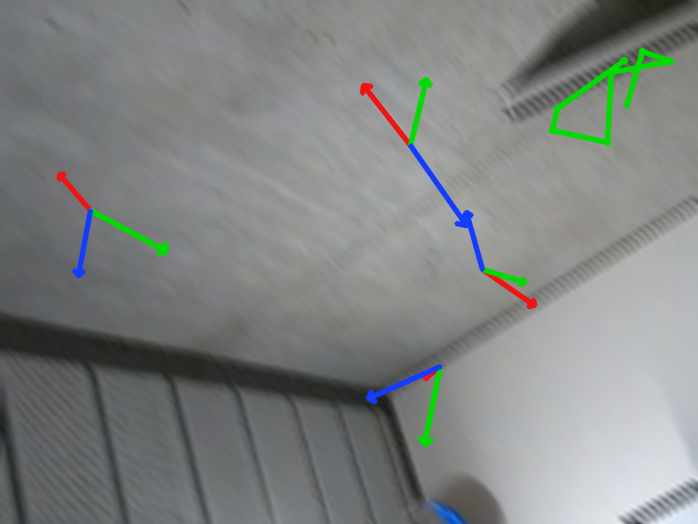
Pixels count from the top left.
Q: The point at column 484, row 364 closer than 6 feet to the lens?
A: no
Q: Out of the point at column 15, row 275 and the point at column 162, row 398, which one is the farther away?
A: the point at column 162, row 398
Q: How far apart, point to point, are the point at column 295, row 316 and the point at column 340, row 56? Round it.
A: roughly 3 feet
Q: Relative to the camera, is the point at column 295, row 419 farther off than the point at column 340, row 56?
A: yes
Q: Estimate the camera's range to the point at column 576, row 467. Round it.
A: roughly 8 feet
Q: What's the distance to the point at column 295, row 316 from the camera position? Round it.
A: roughly 7 feet
